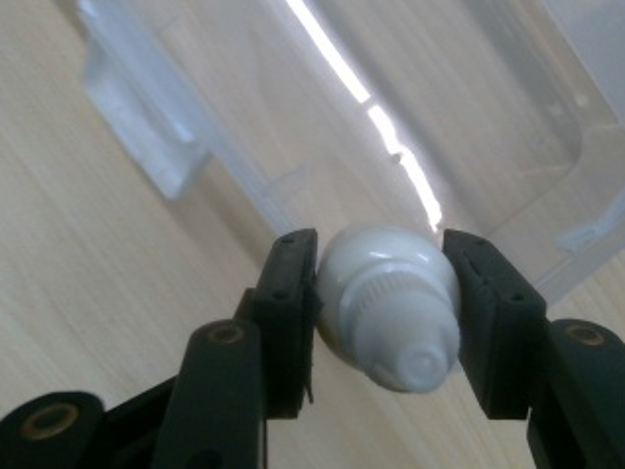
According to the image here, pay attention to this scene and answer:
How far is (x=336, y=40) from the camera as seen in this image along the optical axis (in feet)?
0.82

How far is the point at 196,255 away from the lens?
256 mm

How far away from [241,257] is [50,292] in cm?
11.2

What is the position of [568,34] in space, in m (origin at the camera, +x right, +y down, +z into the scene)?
(0.157, -0.123, 0.251)

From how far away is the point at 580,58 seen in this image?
0.25 meters

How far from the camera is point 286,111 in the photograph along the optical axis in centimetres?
25.3

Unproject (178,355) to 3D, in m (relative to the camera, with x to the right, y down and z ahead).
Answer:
(-0.079, 0.072, 0.260)

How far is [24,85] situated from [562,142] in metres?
0.32

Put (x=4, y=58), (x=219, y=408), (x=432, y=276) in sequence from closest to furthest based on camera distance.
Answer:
(x=219, y=408)
(x=432, y=276)
(x=4, y=58)

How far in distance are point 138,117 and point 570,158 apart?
24.5 centimetres

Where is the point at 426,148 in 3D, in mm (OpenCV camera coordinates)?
(69, -52, 255)

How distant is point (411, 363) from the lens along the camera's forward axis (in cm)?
6.7

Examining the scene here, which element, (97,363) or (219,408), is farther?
(97,363)

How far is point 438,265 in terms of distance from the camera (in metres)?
0.09

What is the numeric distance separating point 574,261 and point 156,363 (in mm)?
263

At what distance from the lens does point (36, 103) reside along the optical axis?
9.87 inches

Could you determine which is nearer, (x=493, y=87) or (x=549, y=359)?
(x=549, y=359)

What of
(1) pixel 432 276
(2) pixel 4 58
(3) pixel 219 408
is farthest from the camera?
(2) pixel 4 58

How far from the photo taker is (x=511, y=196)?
25.6 cm

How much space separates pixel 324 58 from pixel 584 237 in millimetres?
194

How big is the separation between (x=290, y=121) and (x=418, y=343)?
20.6 centimetres

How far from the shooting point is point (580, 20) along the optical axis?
25.1 centimetres

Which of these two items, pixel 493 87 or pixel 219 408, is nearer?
pixel 219 408
